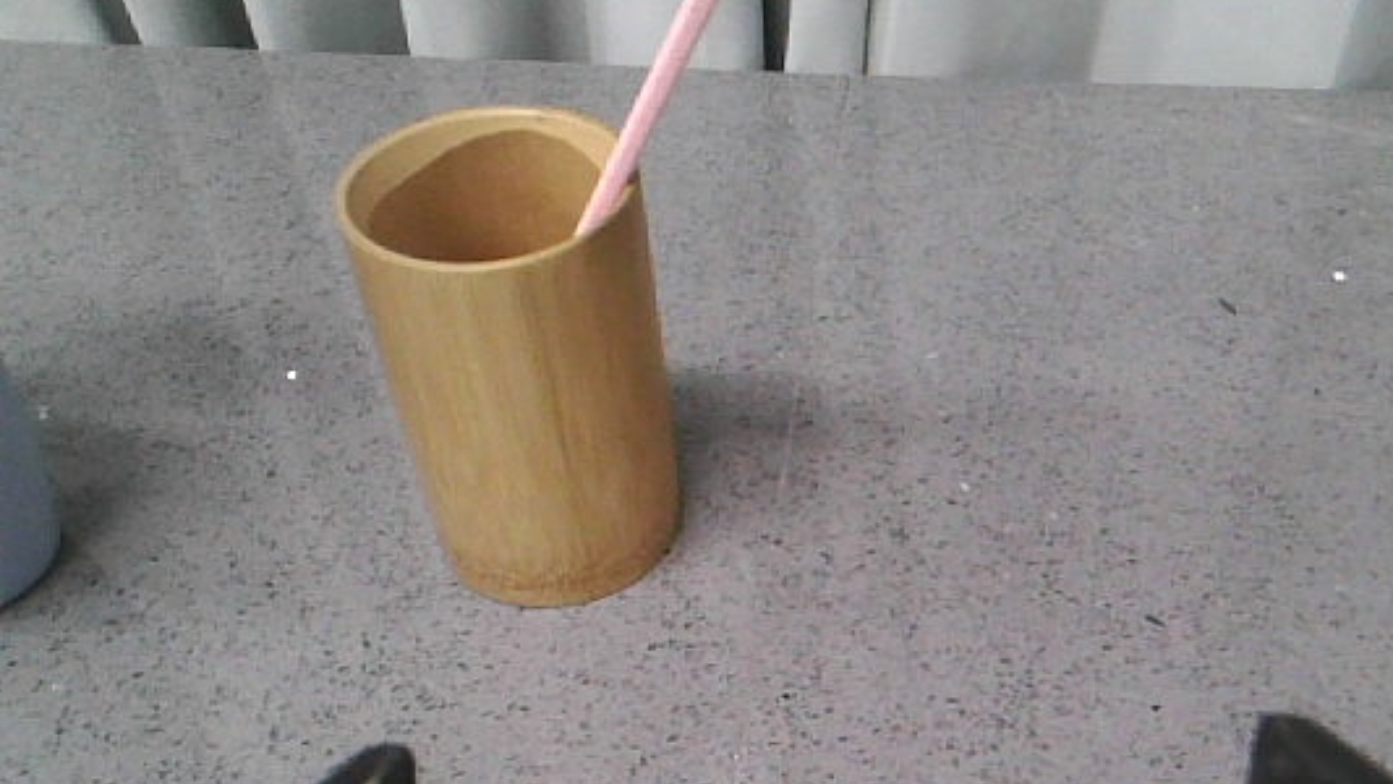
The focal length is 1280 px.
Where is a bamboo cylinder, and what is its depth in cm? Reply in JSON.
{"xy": [516, 327], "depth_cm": 32.0}
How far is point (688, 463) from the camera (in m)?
0.44
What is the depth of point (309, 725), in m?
0.37
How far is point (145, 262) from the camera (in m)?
0.53
